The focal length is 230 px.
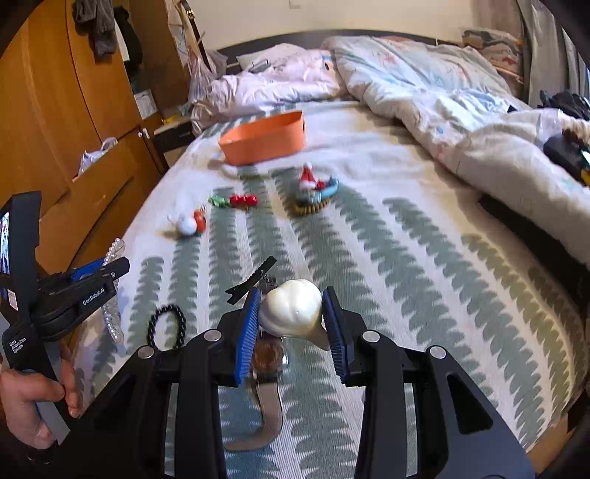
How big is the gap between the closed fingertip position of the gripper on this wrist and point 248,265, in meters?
0.159

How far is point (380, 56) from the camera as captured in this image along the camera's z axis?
80.2cm

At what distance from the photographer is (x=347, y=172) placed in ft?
1.253

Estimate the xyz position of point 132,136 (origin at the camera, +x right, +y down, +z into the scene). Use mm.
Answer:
(-1082, -683, 1166)

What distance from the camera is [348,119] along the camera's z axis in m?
0.618

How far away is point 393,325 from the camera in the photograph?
17.9 cm

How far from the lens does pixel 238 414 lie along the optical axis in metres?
0.151

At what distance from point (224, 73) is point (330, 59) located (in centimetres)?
72.7

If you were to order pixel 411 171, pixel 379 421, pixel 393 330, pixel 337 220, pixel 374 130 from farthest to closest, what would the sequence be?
pixel 374 130, pixel 411 171, pixel 337 220, pixel 393 330, pixel 379 421

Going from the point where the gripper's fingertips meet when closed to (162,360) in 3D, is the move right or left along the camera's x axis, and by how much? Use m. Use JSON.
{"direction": "left", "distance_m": 0.046}

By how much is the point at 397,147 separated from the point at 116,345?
1.956ft

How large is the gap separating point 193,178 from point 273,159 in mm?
190

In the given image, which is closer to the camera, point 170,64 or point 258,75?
point 258,75

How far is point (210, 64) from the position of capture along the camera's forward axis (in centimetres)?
107.1

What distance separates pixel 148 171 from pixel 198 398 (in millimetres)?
1769

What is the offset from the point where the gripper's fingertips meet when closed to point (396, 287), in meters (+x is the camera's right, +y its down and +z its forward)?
(0.101, 0.013, 0.072)

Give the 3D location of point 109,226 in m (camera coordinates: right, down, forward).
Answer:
(-0.891, -0.048, 0.858)

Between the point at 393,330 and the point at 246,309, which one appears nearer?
the point at 246,309

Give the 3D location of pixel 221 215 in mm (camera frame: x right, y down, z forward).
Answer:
(-117, -36, 374)

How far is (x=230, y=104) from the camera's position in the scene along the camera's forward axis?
2.668ft

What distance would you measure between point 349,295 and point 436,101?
52.1cm

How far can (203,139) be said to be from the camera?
0.773 metres

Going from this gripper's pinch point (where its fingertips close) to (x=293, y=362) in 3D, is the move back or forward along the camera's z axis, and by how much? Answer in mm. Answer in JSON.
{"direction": "forward", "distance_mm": 54}

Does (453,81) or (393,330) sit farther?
(453,81)

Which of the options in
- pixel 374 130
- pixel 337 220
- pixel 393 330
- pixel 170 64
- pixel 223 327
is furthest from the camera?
pixel 170 64

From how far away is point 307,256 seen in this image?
25.8cm

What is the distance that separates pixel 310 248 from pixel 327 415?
0.180m
